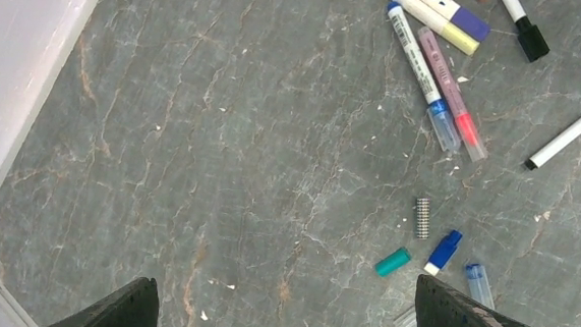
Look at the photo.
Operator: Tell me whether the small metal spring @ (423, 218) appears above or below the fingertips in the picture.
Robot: above
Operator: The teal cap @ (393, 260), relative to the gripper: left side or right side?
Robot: right
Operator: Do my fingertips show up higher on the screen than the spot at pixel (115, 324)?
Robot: yes
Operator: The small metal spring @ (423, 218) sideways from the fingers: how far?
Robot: right 0.116 metres
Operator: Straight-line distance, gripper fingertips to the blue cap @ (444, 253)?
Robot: about 0.252 metres
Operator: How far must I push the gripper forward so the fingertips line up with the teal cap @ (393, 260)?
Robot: about 0.141 metres
